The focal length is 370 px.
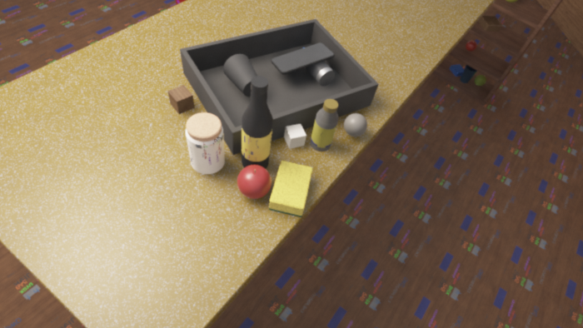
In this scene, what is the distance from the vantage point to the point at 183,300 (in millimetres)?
638

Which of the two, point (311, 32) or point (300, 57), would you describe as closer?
point (300, 57)

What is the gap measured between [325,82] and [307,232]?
0.829m

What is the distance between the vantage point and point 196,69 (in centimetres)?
88.5

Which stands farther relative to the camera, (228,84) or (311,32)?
(311,32)

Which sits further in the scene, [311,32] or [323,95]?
[311,32]

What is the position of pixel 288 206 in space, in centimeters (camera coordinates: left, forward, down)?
(0.6, 73.5, 8.4)

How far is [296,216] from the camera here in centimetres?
75.9

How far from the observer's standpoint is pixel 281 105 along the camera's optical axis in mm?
949

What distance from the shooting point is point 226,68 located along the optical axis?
937 mm

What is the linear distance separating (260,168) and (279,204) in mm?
82

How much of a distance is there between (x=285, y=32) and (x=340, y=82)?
206 mm

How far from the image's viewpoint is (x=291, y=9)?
4.028 feet

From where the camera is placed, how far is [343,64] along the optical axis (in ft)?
3.328

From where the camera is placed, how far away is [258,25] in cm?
115.2

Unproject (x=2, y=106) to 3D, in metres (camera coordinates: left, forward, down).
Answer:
(0.643, 0.849, -0.128)

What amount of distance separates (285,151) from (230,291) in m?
0.344

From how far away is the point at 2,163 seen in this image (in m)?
0.761

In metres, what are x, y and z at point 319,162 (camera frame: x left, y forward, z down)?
(-0.065, 0.854, -0.003)

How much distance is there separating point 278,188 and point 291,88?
346mm

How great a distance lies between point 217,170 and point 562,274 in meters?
1.726
